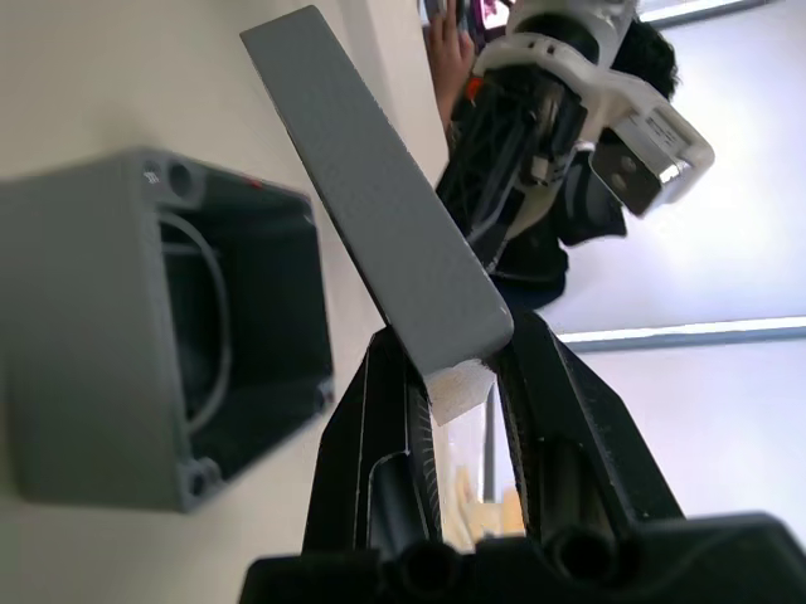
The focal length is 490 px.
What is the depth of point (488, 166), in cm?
19.0
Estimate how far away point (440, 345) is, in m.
0.074
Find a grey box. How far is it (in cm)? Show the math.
Pixel: (110, 330)
Endpoints: (145, 149), (181, 509)
Apparent size = sqrt((181 - 145)^2 + (509 - 149)^2) = 362 px
Real size: about 6.4 cm
Distance = focal length * real size / apparent size = 490 * 6.4 / 362 = 8.7 cm
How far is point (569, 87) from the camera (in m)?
0.203
